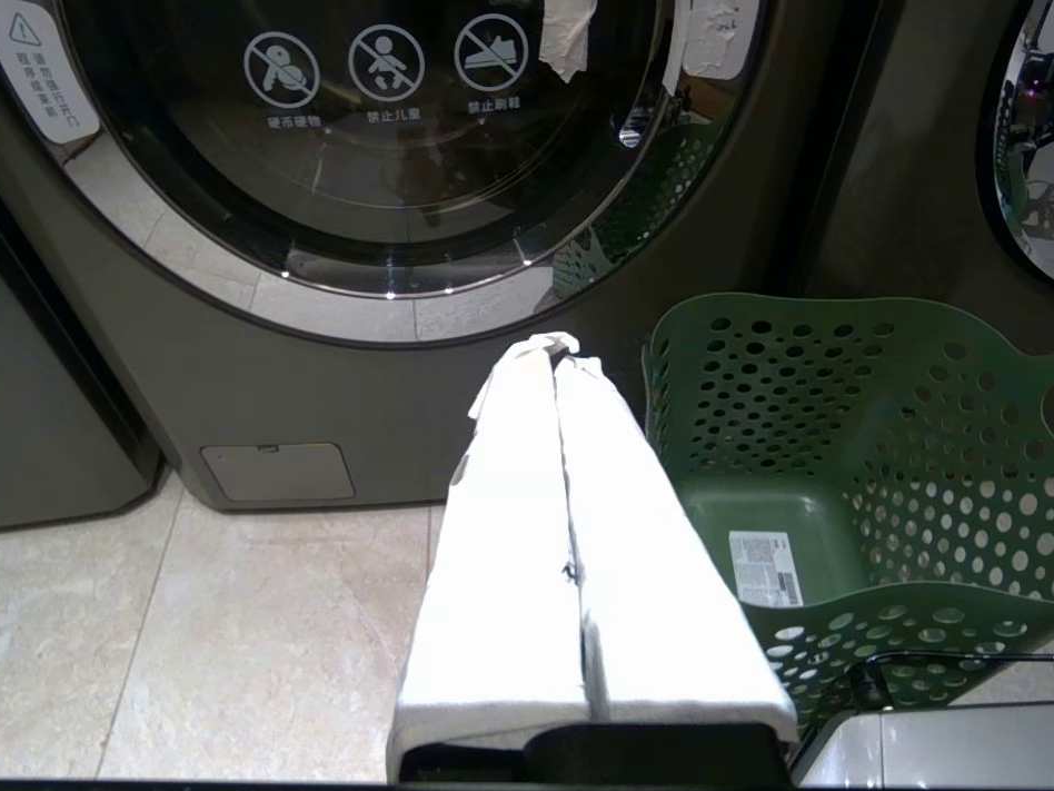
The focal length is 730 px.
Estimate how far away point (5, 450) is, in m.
0.80
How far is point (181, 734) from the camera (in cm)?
75.1
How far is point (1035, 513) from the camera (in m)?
0.58
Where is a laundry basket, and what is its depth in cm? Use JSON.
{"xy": [884, 488], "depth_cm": 78.1}
